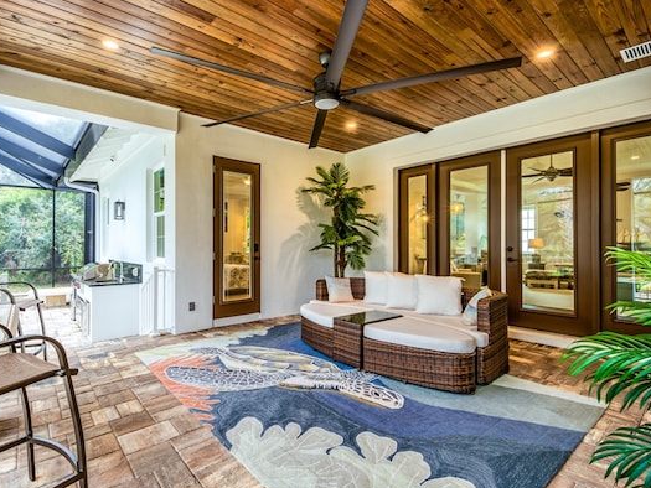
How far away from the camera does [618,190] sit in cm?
405

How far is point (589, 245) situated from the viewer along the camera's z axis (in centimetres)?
421

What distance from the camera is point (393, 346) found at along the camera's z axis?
3088mm

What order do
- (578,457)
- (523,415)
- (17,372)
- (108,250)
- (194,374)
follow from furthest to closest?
1. (108,250)
2. (194,374)
3. (523,415)
4. (578,457)
5. (17,372)

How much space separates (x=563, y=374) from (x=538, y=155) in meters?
2.65

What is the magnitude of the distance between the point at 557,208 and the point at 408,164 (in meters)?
2.06

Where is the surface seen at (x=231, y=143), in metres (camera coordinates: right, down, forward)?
(-1.38, -1.46, 4.92)

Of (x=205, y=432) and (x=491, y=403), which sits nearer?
(x=205, y=432)

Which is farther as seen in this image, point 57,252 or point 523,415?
point 57,252

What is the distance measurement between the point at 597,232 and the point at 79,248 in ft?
32.1

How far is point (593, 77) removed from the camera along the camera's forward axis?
3.82 m

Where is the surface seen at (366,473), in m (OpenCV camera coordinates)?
(0.20, 1.19, 1.82)

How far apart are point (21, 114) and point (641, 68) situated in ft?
25.9

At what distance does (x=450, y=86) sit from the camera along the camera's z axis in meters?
3.83

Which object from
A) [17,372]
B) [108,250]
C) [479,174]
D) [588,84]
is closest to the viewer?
[17,372]

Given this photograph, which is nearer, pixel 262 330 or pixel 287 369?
pixel 287 369

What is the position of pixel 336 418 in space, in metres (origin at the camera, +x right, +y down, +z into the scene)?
(0.07, 1.19, 2.38)

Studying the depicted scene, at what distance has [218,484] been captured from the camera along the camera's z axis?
1691mm

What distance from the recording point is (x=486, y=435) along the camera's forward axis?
224cm

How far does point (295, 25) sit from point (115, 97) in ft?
7.96

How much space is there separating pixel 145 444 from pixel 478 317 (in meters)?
2.69

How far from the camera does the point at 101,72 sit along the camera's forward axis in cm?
327

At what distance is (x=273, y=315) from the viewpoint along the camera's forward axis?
5.41m
